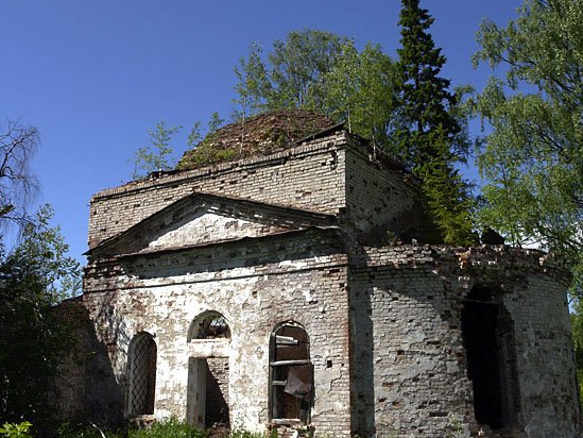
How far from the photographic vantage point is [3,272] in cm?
1080

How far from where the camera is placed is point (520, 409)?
38.6 feet

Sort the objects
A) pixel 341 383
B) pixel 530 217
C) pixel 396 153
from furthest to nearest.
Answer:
pixel 396 153
pixel 530 217
pixel 341 383

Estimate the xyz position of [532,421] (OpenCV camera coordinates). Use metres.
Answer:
(4.37, 3.66, 11.78)

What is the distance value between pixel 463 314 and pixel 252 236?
4916 millimetres

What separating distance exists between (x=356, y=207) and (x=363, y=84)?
1480 cm

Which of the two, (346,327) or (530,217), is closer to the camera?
(346,327)

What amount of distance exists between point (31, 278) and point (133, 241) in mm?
3786

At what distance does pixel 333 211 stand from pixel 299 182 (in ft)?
3.67

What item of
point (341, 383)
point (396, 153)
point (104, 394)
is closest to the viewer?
point (341, 383)

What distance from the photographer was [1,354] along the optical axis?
9.55 m

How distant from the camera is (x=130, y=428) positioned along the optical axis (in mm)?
13498

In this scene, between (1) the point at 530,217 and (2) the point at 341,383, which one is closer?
(2) the point at 341,383

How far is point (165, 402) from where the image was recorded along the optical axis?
13.4 m

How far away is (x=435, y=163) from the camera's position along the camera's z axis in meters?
16.3

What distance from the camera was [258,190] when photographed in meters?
13.8

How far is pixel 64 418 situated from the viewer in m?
13.8

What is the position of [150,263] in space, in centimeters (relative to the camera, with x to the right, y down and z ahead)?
(-328, 102, 1444)

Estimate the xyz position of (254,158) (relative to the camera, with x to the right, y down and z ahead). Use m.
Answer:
(-0.83, -1.35, 13.95)

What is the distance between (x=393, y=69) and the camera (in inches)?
1078

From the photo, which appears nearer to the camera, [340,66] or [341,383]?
[341,383]

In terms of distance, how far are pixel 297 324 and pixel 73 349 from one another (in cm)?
475

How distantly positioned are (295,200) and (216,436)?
504 centimetres
